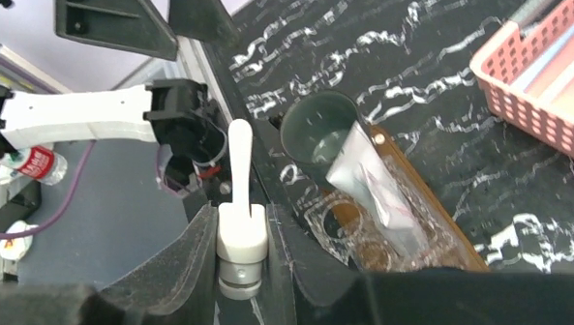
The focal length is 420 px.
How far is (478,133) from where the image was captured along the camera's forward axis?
484mm

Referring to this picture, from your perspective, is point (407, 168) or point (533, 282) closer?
point (533, 282)

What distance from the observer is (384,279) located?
0.035 metres

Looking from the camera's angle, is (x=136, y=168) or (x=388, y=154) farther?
(x=136, y=168)

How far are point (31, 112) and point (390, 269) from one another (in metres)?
0.467

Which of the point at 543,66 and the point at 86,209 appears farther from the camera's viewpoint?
the point at 86,209

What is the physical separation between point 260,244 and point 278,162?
1.515 feet

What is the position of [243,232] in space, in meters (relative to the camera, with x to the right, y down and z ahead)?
(-0.014, 0.021, 0.128)

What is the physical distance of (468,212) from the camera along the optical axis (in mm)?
454

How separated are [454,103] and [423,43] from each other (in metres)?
0.104

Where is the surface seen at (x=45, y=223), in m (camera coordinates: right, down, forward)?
(-0.429, 0.109, 0.706)

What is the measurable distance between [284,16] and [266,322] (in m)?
0.487

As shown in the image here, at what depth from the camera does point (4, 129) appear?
0.499m

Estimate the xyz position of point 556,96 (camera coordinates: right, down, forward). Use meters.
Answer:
(0.279, -0.069, 0.460)

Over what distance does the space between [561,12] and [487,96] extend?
0.375 feet

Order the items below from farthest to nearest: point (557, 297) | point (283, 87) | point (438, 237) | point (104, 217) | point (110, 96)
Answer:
point (104, 217) > point (283, 87) > point (110, 96) > point (438, 237) > point (557, 297)

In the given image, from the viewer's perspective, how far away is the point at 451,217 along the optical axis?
0.443m

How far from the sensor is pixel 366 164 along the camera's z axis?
0.322m

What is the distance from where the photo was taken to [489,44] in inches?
16.92

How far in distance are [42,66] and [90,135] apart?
0.349 meters

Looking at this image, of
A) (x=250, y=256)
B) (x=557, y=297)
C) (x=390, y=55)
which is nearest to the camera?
(x=557, y=297)

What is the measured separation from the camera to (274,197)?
0.567 meters

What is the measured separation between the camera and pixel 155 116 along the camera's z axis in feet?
1.682
